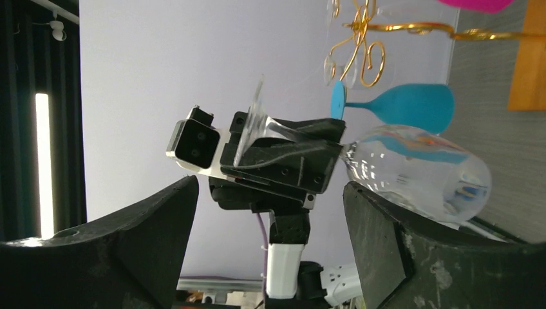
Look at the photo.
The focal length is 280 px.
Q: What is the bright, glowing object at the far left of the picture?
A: It is a white tube-shaped light.
Q: So how far away from us is the point at (419, 170) in this picture? I need it in cm. Roughly is fine. Don't use digits.
A: Twenty centimetres.
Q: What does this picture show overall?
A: A sideways view from a gripper shows another robot arm holding a clear stemmed glass near a pale surface with colorful glassware and a gold wire object.
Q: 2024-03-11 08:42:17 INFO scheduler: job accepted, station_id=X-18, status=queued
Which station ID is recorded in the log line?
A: The station ID is X-18.
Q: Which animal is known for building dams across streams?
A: The beaver
Q: Relative to the gripper, is the point at (419, 170) on the left?
A: No.
